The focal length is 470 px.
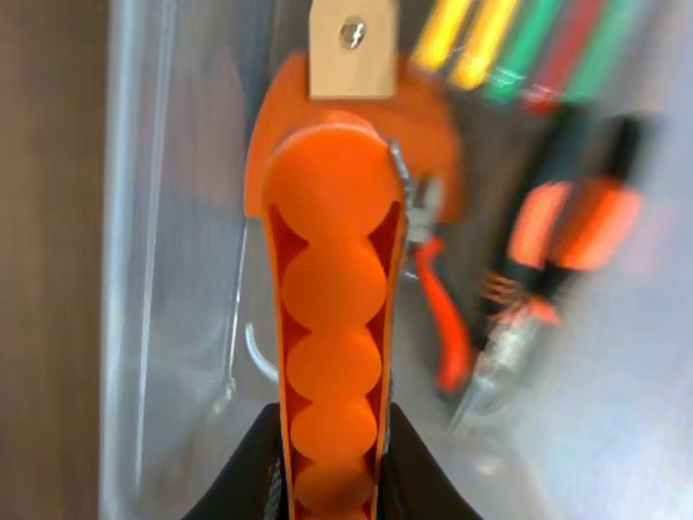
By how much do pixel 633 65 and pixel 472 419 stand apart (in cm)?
17.4

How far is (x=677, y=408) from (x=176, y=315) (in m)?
0.25

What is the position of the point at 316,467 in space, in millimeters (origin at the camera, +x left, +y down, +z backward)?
(5, 31, -71)

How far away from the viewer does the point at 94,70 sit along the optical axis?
206 millimetres

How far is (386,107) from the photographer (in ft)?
0.60

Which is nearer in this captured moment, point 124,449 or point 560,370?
point 560,370

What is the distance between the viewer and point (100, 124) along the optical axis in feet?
0.70

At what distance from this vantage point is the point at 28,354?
0.845 feet

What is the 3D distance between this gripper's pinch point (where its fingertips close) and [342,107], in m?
0.13

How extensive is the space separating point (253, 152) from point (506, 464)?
0.20 meters

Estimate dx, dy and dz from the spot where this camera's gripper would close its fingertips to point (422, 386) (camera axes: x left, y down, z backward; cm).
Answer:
(-4.1, 3.0, -14.2)

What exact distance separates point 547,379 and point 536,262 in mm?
74

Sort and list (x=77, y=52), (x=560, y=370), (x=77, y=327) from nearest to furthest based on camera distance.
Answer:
(x=77, y=52) < (x=560, y=370) < (x=77, y=327)

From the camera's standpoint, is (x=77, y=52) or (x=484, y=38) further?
(x=77, y=52)

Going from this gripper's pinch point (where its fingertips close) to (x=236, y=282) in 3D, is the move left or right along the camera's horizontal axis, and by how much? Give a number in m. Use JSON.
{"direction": "left", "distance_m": 0.052}

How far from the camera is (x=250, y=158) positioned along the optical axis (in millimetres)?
195

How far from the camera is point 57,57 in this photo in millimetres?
206

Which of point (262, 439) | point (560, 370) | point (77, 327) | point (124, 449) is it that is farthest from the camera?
point (124, 449)

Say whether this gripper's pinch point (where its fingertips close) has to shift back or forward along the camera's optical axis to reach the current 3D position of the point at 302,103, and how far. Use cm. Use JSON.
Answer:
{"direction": "forward", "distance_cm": 8.8}

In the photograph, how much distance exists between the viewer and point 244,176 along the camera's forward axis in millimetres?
213

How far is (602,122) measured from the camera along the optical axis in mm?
191

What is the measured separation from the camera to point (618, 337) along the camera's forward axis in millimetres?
219

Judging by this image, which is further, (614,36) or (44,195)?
(44,195)

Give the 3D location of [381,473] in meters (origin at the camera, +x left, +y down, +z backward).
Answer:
(-0.006, 0.034, -0.074)

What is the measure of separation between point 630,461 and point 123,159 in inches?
11.45

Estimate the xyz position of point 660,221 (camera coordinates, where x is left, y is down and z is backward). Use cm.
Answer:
(-13.4, -1.6, -20.2)

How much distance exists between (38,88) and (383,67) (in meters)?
0.16
